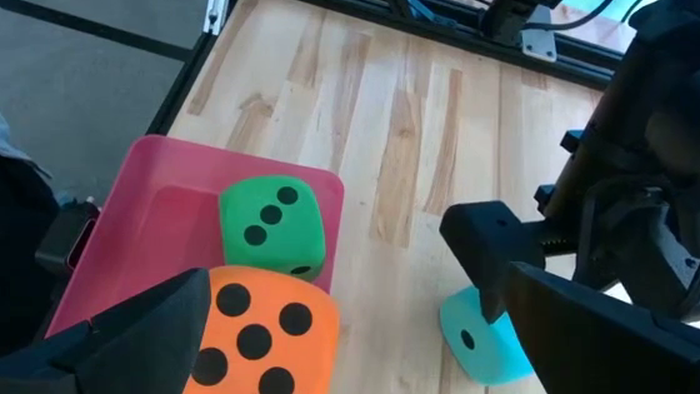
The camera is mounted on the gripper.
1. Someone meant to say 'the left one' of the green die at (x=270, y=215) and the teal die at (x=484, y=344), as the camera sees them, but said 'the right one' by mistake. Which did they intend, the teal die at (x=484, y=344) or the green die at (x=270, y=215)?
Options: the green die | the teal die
the green die
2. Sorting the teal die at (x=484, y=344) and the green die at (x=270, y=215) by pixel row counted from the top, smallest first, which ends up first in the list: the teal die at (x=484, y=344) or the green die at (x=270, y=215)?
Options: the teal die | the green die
the green die
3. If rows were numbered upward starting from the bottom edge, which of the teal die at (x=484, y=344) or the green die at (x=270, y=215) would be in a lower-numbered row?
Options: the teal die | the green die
the teal die
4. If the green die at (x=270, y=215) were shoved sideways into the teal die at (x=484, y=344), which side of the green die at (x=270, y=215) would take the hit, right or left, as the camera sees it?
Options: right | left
right
